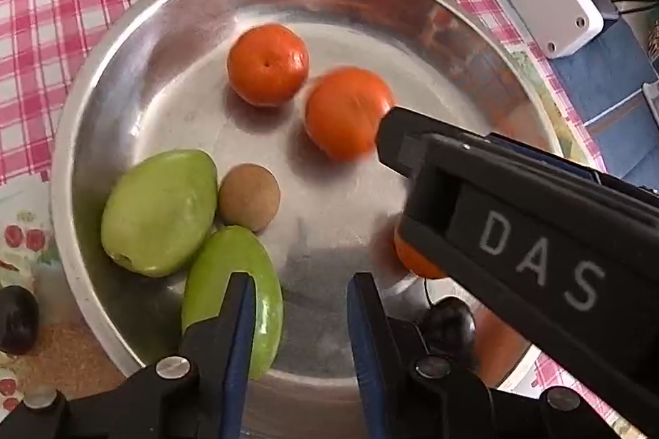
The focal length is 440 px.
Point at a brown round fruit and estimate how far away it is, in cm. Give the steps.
Position in the image: (250, 191)
Edge pixels: (219, 187), (279, 205)
Size in the image = sqrt((279 - 219)^2 + (205 - 187)^2) = 63 px
Physical size: about 2.5 cm
Depth = focal length * physical size / size in the image = 440 * 2.5 / 63 = 17.5 cm
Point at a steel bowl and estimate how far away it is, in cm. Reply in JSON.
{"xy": [151, 92], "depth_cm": 18.9}
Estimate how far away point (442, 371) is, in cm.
7.6
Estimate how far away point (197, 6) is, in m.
0.192
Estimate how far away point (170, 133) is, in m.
0.191
